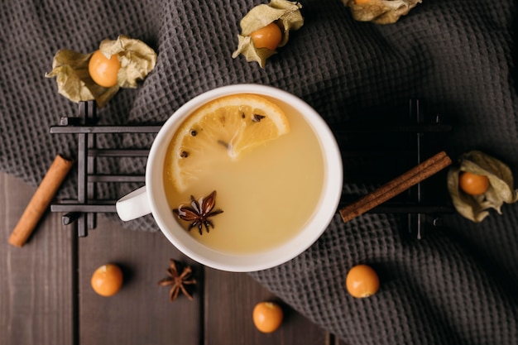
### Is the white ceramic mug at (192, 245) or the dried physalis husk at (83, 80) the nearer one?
The white ceramic mug

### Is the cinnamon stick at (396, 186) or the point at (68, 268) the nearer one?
The cinnamon stick at (396, 186)

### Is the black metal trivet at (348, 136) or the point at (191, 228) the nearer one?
The point at (191, 228)

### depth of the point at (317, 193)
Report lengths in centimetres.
41.5 cm

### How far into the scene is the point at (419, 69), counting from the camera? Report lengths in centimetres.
49.6 cm

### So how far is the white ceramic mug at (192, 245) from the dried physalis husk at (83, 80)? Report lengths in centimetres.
15.3 cm

